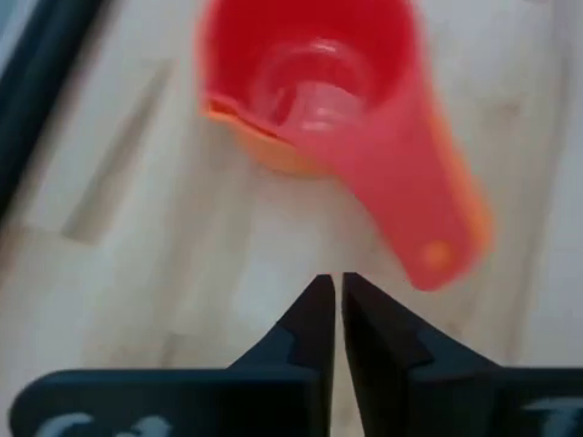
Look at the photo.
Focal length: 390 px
Q: Say how much deeper the point at (256,289) sits than the point at (403,308).
A: About 104 millimeters.
Q: i need the depth for the orange cup at (261,145)
A: About 159 millimeters.
Q: For the point at (480,86) and the point at (567,322), how much farther from the camera is the first?
A: About 29 millimeters.
Q: please estimate depth for the point at (509,298)
A: About 177 millimeters.
Q: distance camera the point at (75,151)
A: About 205 millimeters.
Q: is the camera less than 77 millimeters away from the point at (437,316)
A: Nope.
